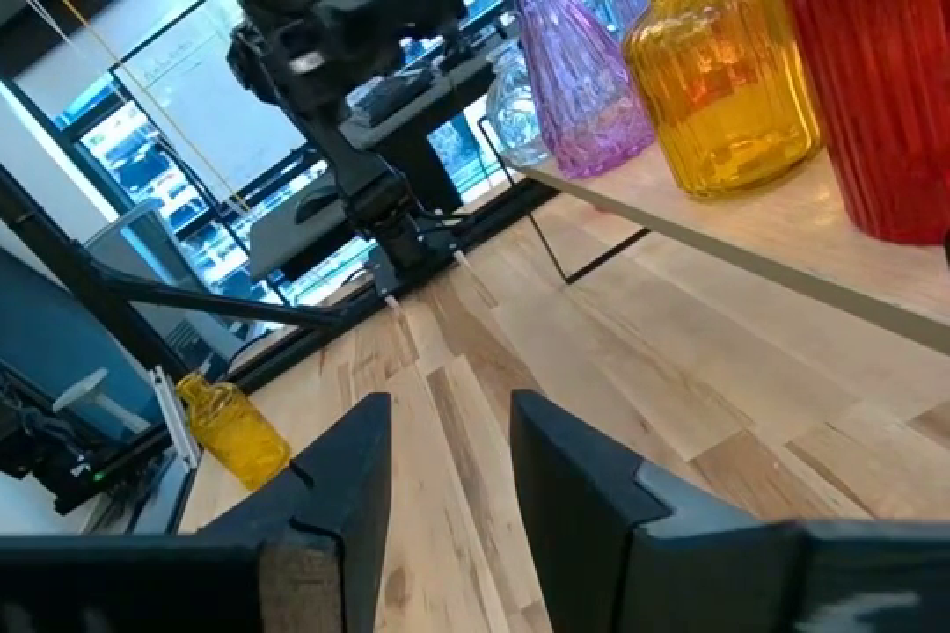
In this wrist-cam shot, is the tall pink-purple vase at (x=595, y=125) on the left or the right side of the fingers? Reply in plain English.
Relative to the end effector, the tall pink-purple vase at (x=595, y=125) falls on the right.
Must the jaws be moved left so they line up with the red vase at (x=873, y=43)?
No.
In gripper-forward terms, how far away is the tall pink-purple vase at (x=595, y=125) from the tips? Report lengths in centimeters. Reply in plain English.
Depth-wise, along the approach, the tall pink-purple vase at (x=595, y=125) lies in front of the fingers by 25.5cm.
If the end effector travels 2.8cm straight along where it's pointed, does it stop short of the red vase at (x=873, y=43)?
Yes.
